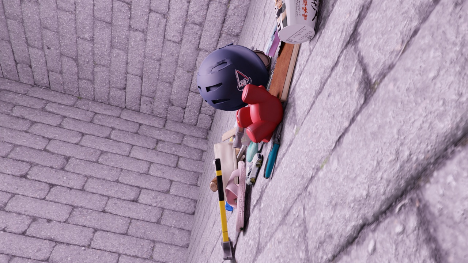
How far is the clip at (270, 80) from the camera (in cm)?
109.8
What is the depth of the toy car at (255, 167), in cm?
102.4
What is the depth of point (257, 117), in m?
0.887
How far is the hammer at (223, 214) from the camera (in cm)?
105.6
